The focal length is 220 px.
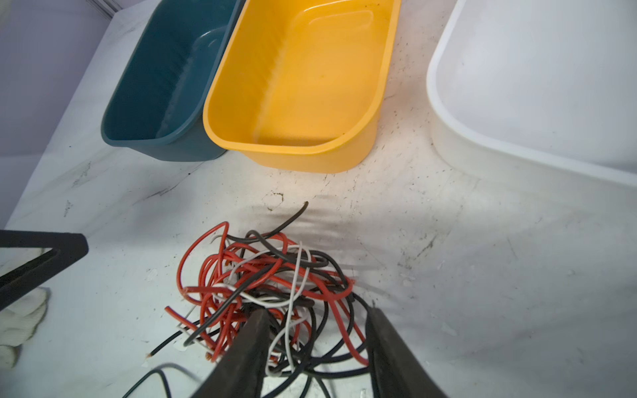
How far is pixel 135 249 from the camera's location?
27.4 centimetres

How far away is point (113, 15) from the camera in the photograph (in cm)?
57.2

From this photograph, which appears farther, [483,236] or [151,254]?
[151,254]

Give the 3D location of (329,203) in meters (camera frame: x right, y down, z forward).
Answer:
(0.014, 0.009, 0.209)

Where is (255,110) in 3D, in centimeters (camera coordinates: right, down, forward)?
(-6.9, -8.9, 26.1)

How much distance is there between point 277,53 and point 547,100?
273 millimetres

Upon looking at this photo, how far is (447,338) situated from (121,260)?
1.156 feet

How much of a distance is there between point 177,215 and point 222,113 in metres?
0.132

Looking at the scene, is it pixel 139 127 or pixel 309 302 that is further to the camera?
pixel 139 127

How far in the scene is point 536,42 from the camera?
0.189m

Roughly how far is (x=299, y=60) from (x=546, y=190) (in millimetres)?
263

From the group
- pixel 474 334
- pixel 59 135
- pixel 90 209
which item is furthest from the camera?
pixel 59 135

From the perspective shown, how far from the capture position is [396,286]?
17.0cm

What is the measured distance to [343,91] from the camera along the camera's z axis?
0.790ft

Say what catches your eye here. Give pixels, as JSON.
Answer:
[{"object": "cables", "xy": [259, 276]}, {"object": "yellow tub", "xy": [310, 159]}]

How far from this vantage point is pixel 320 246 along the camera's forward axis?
0.653 feet

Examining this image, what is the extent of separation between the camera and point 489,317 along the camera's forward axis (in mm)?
147

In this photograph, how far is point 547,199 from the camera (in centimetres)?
15.2
